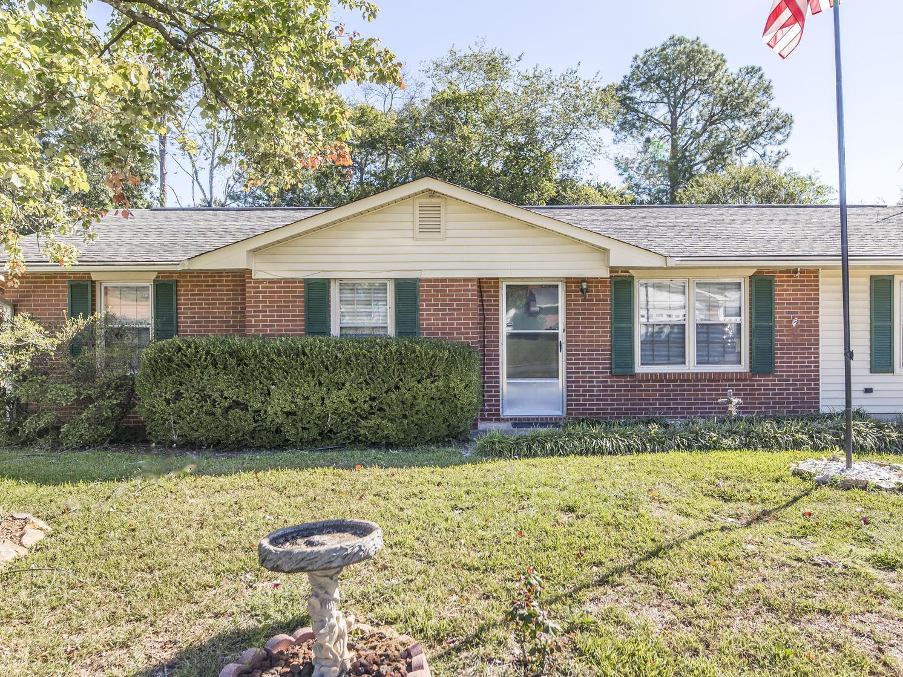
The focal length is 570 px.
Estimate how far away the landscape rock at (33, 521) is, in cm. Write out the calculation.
Opposite edges: (12, 518), (48, 525)
Real span ≈ 30.5 cm
Apparent span = √((48 − 12)² + (525 − 518)²) = 37 px
Distance = focal length × real span / apparent span = 570 × 30.5 / 37 = 469.9 cm
